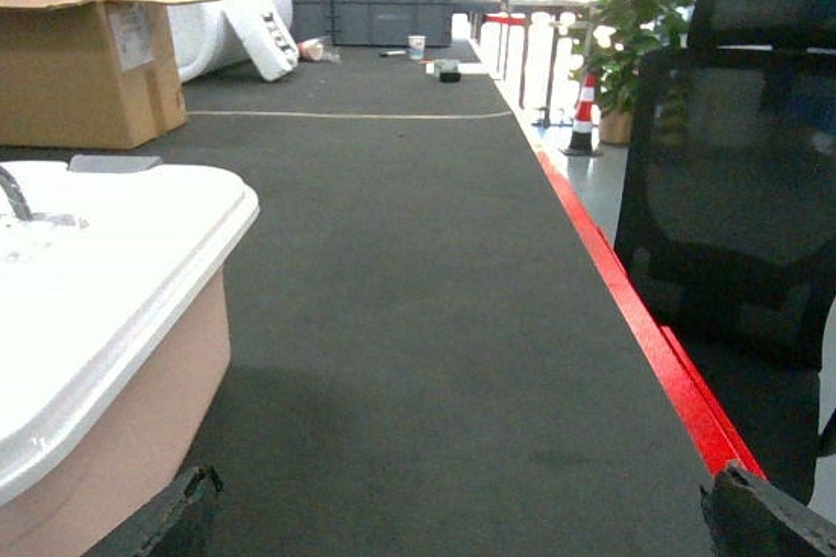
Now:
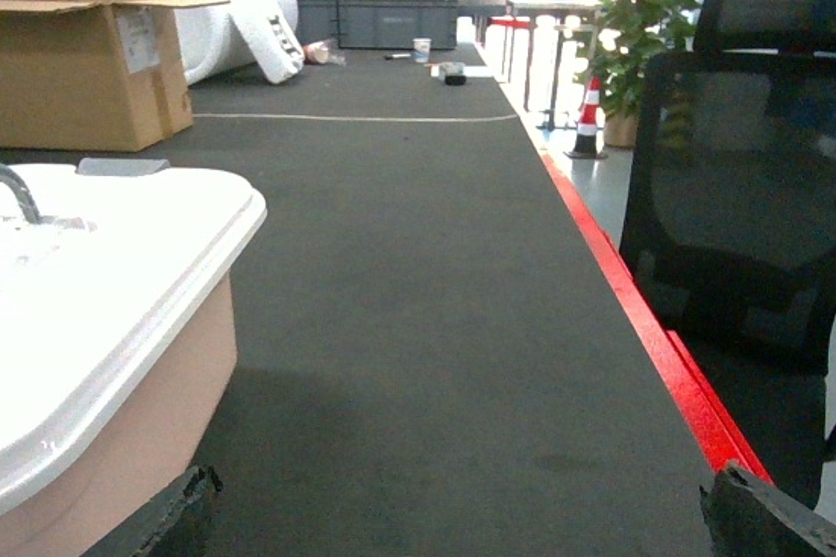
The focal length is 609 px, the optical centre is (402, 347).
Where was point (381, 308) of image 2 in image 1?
[375, 305]
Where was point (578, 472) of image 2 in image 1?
[572, 468]
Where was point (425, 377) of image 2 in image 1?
[419, 373]
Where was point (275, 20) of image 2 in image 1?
[269, 17]
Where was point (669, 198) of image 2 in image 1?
[664, 194]
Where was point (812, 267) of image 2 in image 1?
[806, 263]
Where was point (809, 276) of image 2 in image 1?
[803, 272]
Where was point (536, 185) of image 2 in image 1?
[531, 182]
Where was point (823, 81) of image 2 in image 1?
[816, 77]
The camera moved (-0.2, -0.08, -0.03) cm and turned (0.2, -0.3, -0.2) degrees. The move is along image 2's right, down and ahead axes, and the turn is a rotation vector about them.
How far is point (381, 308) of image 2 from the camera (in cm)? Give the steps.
In image 1: (375, 305)
Lens distortion: small
Without the rotation = (375, 305) rotated by (-0.2, 0.3, 0.2) degrees = (378, 307)
Shift in x = 378 - 381 = -3 px, too small to triangulate
Depth ≈ 62.0 cm
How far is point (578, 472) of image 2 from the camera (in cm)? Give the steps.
In image 1: (572, 468)
Lens distortion: small
Without the rotation = (572, 468) rotated by (-0.2, 0.3, 0.2) degrees = (575, 471)
Shift in x = 575 - 578 = -3 px, too small to triangulate
Depth ≈ 41.5 cm
